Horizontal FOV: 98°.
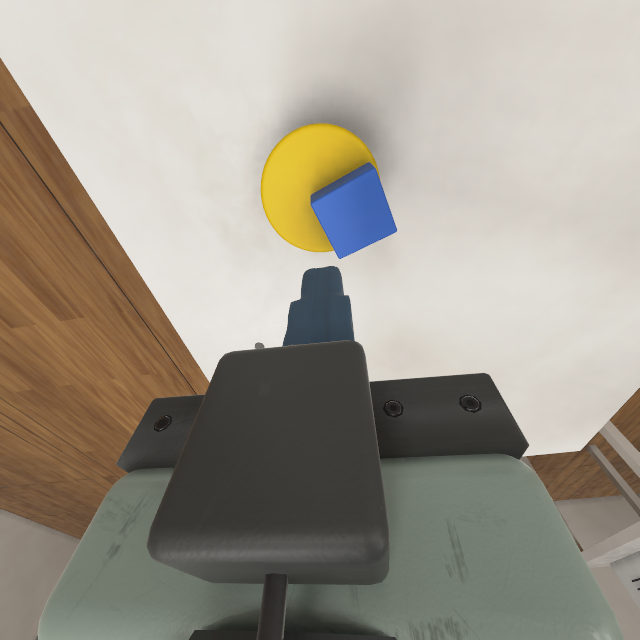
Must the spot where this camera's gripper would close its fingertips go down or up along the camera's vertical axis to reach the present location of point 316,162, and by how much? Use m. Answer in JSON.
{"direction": "up", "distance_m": 0.108}

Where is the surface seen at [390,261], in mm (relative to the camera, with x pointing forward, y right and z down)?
(367, 94, -78)

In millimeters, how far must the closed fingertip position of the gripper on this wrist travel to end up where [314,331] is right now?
54

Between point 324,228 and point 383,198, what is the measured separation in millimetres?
51

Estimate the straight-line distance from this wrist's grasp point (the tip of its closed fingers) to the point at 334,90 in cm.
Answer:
21.9

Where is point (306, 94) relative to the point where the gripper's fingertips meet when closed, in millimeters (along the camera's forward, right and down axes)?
(99, -15, -193)

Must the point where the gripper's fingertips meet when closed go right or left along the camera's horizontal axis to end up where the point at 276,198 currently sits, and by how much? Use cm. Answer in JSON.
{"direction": "left", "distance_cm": 4.0}

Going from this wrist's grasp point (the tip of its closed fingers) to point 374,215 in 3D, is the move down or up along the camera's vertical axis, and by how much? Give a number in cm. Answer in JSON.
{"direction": "up", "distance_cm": 6.6}

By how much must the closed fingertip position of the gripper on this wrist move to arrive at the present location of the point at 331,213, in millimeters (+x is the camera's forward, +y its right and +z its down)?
(62, 6, -67)

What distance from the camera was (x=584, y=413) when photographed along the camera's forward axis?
2.038 ft

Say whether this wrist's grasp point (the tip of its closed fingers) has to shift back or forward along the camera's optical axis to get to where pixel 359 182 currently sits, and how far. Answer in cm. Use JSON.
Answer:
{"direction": "forward", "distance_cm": 4.9}

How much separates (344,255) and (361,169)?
6.8 centimetres

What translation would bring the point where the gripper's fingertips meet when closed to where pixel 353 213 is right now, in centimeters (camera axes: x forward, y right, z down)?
(6.3, 2.4, -6.7)

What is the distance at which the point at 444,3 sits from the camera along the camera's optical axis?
22.3 centimetres

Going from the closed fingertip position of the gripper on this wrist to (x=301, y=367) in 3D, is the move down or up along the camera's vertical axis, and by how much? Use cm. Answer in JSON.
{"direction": "down", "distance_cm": 2.7}

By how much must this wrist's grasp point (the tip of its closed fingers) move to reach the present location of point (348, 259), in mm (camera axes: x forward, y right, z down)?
(206, 35, -62)

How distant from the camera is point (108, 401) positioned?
1.741 meters

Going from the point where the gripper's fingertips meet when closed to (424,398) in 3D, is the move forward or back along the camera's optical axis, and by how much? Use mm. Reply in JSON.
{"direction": "back", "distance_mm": 90}

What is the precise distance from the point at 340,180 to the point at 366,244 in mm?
55

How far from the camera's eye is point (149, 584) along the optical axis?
0.048 m
